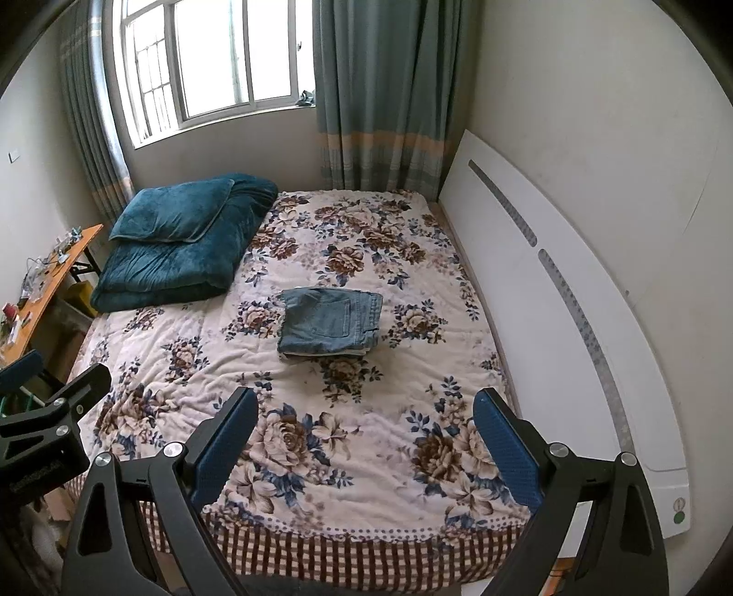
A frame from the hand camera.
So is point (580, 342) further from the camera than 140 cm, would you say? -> No.
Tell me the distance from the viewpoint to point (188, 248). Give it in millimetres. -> Approximately 1027 mm.
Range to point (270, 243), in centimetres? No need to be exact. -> It's about 125 cm away.
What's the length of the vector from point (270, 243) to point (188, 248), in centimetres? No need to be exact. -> They're about 39 cm apart.
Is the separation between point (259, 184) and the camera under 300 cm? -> Yes.
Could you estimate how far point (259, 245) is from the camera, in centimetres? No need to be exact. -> I'd estimate 124 cm.
